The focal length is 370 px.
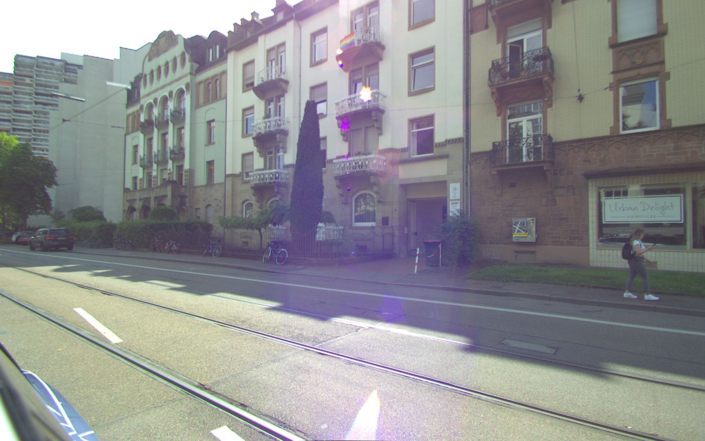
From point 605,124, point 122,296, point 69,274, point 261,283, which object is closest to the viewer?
point 122,296

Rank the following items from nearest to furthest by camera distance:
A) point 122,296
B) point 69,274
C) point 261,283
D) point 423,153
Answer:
point 122,296 < point 261,283 < point 69,274 < point 423,153

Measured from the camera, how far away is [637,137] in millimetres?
13770

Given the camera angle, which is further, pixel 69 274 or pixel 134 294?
pixel 69 274

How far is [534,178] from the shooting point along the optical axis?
1589 centimetres

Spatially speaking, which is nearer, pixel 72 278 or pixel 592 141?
pixel 72 278

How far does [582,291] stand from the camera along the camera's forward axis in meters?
9.32

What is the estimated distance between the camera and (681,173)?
12965 millimetres

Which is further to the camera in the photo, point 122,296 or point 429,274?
point 429,274

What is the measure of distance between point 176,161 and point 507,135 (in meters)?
28.7

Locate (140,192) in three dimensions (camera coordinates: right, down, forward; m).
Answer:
(-19.69, -2.51, 34.91)

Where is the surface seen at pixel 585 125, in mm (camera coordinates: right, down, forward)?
(9625, -3675, 14800)

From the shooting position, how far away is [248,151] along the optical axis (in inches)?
1118

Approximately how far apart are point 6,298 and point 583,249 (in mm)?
18196

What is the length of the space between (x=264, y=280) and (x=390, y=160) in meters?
10.8

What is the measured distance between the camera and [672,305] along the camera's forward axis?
7.82m

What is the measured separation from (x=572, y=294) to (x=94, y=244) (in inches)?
1333

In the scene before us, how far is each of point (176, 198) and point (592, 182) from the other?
29814 millimetres

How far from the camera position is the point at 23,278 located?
37.4 ft

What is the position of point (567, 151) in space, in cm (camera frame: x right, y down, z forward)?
(909, -270, 1514)

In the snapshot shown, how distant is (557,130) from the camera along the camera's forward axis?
1541 centimetres

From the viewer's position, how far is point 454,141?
17837mm

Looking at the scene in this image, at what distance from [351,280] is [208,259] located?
10282mm
